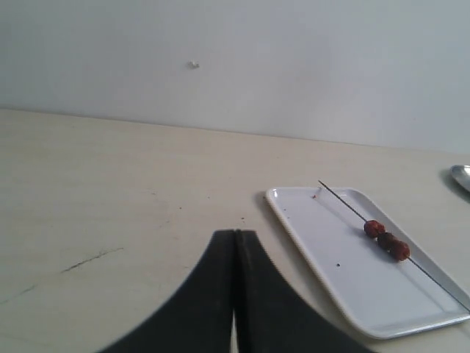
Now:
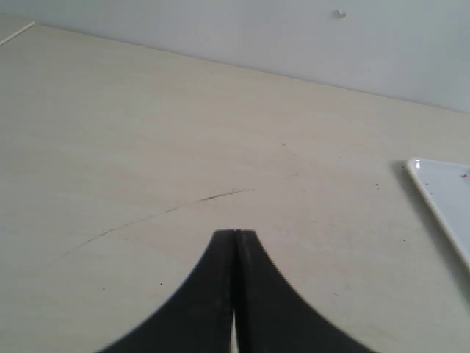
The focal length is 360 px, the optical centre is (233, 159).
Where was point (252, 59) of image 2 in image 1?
[116, 110]
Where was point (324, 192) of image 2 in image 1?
[195, 235]
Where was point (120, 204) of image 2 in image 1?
out of view
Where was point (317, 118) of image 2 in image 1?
[186, 162]
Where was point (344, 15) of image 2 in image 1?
[198, 65]
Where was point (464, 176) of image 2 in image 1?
[314, 197]
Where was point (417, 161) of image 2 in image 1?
[274, 190]
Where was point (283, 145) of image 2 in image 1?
[153, 194]
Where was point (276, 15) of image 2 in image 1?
[133, 67]
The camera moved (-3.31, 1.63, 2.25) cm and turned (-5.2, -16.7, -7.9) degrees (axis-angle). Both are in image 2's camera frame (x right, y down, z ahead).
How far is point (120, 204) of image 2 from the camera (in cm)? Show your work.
Match in image 1: out of view, so can't triangulate
Estimated depth ~ 35.4 cm
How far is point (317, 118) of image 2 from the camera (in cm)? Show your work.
Match in image 1: (186, 162)
Lens distortion: small
Corrected for the turn = (186, 162) rotated by (5.2, 16.7, 7.9) degrees = (294, 130)
Disparity in x = 294 - 317 = -23 px
Pixels from centre = 294 - 233 = 61 px
Depth = (focal length * move right - pixels from centre * move ahead) / disparity = (360 * (-3.31) - 61 * 2.25) / (-23) = (-1191.6 - 137.25) / (-23) = -1328.85 / (-23) = 57.8 cm
